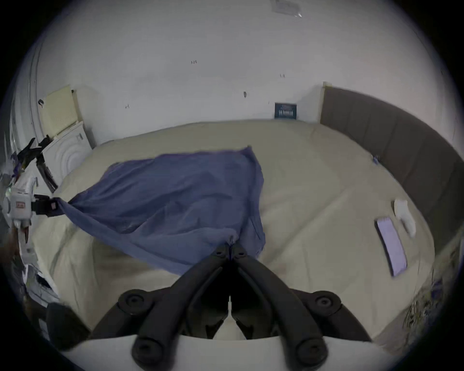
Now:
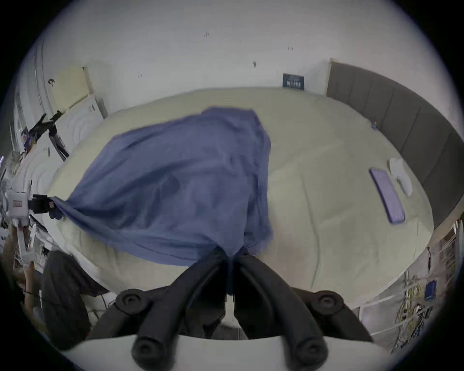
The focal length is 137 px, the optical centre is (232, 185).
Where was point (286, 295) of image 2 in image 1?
on the gripper
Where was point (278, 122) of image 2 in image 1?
[273, 165]
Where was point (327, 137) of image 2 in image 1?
[328, 181]
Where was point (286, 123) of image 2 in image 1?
[282, 167]
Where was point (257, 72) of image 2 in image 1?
[248, 103]
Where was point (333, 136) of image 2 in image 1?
[335, 178]
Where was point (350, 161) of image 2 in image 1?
[355, 208]
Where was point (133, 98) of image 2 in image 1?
[123, 129]
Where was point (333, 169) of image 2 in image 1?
[339, 226]
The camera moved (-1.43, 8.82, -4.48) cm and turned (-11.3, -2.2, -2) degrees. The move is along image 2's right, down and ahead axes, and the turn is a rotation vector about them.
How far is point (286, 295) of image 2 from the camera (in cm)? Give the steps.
Match in image 1: it moves with the camera, so can't triangulate
Estimated depth ~ 4.8 cm
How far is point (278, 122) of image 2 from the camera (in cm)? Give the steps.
Match in image 1: (273, 165)
Lens distortion: too large to triangulate
Estimated depth ~ 44.5 cm
